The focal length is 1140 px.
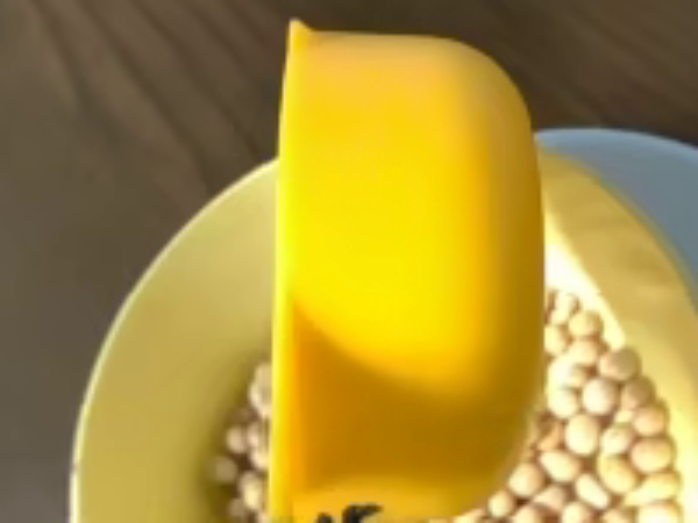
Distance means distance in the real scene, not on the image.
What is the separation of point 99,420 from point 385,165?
110mm

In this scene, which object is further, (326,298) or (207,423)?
(207,423)

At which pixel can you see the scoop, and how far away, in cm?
[396,305], 13.0 cm

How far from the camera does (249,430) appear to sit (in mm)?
242

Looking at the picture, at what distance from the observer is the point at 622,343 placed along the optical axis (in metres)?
0.223

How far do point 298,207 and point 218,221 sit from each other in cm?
9.8

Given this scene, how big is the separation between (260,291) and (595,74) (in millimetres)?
118

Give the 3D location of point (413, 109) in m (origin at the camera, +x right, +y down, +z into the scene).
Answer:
(0.008, -0.019, 0.140)

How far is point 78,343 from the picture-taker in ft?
1.097

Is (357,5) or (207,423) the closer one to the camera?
(207,423)

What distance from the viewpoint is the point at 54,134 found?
374 mm

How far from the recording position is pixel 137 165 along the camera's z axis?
0.353 m

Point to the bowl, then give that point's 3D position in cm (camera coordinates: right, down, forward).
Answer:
[162, 378], at (-3.9, 2.4, 23.2)

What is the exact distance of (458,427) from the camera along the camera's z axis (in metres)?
0.131

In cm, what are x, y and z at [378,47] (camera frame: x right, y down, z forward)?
(0.4, -2.8, 14.9)

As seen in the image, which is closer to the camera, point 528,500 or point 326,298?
point 326,298

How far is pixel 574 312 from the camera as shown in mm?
230

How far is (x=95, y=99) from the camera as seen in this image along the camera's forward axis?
1.219 ft

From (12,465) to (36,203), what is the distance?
0.286 feet
